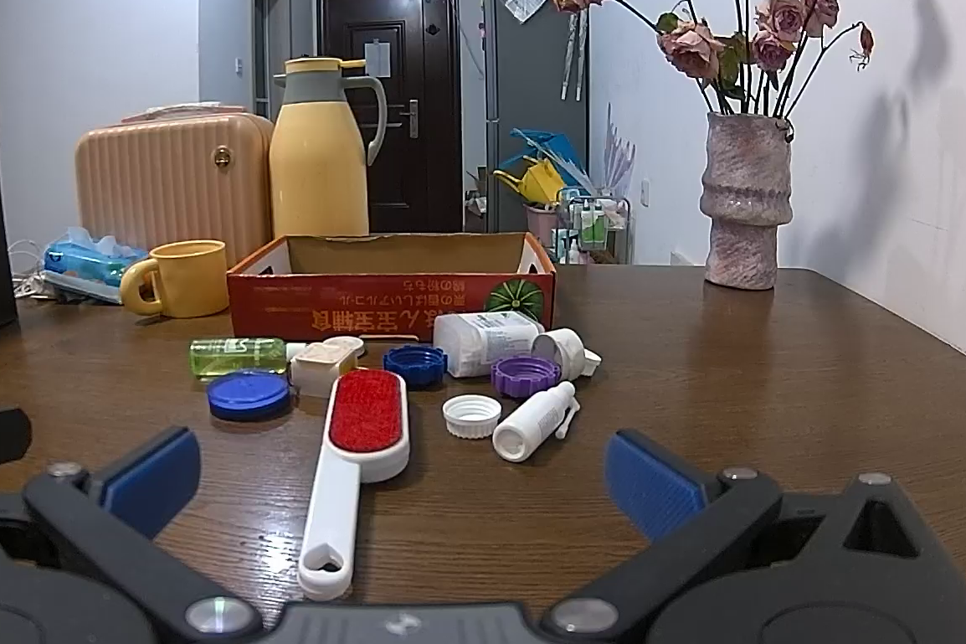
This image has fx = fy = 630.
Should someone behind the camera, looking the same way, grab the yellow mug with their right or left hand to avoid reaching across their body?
left
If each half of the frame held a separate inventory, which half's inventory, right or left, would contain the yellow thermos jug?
left
